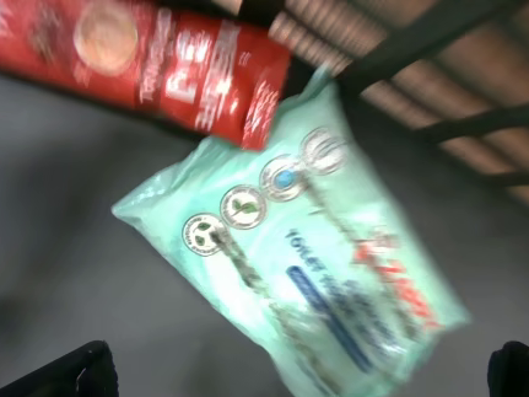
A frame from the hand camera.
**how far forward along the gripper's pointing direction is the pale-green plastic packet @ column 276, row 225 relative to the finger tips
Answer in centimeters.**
4.6

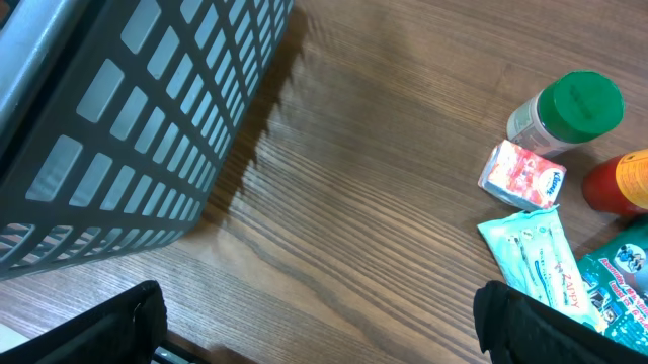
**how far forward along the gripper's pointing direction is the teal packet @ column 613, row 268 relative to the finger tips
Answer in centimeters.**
19.0

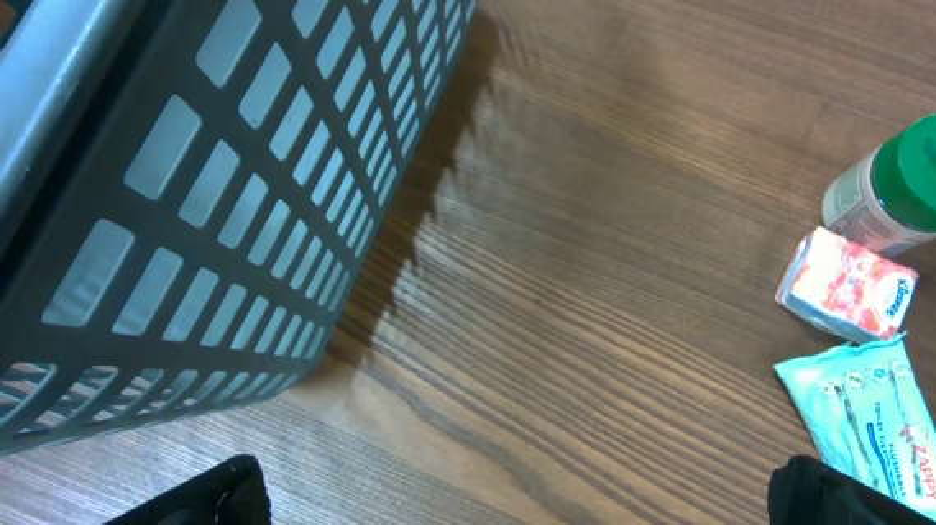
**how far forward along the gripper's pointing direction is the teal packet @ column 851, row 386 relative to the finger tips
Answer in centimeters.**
20.0

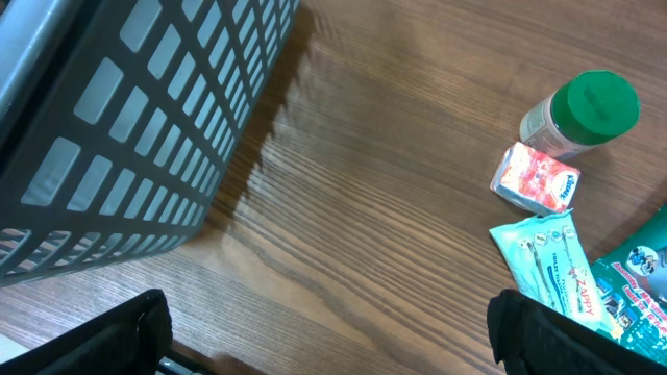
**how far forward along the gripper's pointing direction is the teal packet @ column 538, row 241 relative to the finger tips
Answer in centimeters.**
20.3

